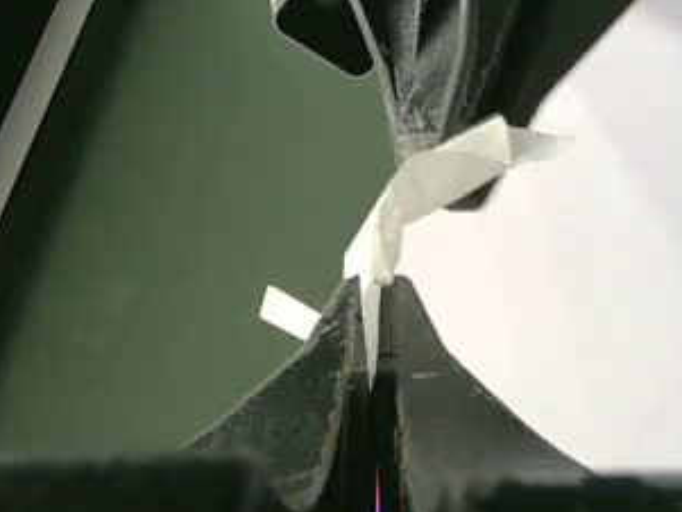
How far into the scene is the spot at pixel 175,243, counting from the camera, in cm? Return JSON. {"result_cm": 211.0}
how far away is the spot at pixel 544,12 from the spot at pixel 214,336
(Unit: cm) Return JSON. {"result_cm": 177.3}
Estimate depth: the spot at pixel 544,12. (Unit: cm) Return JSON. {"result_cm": 17.8}
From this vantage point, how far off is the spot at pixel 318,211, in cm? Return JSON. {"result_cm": 185.9}
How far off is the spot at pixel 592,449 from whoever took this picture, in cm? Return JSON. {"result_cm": 73.9}
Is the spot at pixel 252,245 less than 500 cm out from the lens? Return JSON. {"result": true}
